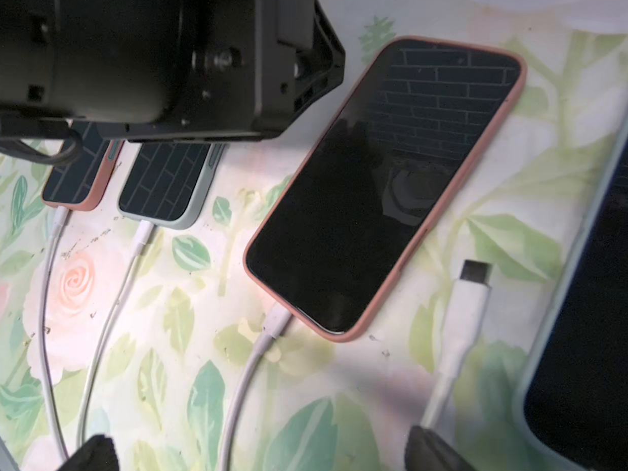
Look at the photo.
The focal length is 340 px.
how far between the spot at (x=206, y=256) and the spot at (x=350, y=94)
I need it in cm. Answer in JSON.
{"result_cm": 12.1}
Tell me how far it is between the spot at (x=227, y=419) and the spot at (x=462, y=325). I need it in cm. Answer in JSON.
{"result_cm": 11.4}
What is the distance between the camera and the spot at (x=462, y=325)? I need it in cm. Answer in JSON.
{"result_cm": 11.5}
please estimate depth for the spot at (x=227, y=419)
I need it in cm. Answer in JSON.
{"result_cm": 16.0}
camera to the spot at (x=350, y=94) distance pls
I need it in cm. Answer in JSON.
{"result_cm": 20.2}
Find the depth of the spot at (x=413, y=465). I need it in cm. Answer in JSON.
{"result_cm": 9.4}
